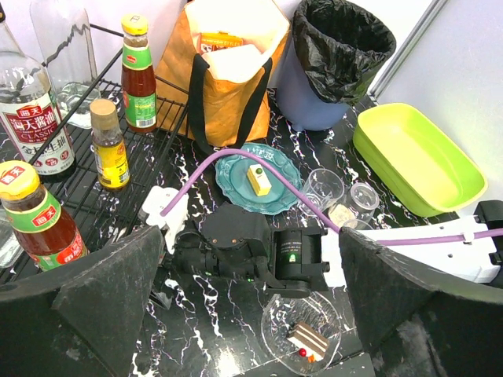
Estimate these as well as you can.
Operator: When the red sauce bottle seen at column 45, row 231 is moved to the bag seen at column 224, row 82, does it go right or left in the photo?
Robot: right
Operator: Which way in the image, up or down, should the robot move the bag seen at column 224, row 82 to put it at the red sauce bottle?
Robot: down
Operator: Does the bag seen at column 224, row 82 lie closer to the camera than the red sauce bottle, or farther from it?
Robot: farther
